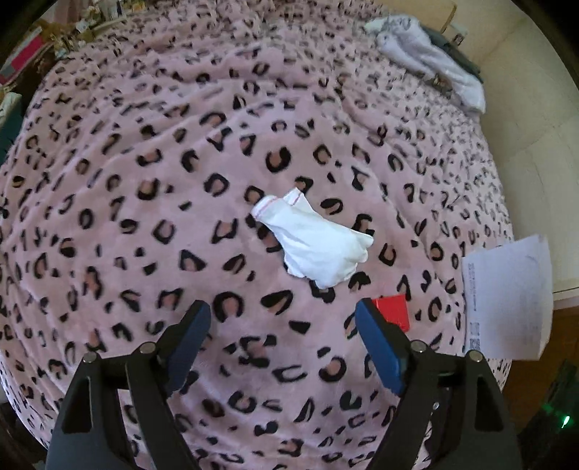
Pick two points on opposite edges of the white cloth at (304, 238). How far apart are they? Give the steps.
Actual size ~ 12.9 cm
Opposite edges: (254, 206), (355, 271)
Apparent size = sqrt((355 - 254)**2 + (271 - 206)**2) = 120 px
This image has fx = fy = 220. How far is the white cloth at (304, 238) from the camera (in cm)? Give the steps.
Depth = focal length * actual size / apparent size = 220 * 12.9 / 120 = 23.6 cm
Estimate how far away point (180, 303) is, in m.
0.22
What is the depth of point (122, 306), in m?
0.20
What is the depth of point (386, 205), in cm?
28.7
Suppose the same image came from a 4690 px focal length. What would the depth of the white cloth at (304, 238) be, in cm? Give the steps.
Depth = focal length * actual size / apparent size = 4690 * 12.9 / 120 = 504.2 cm
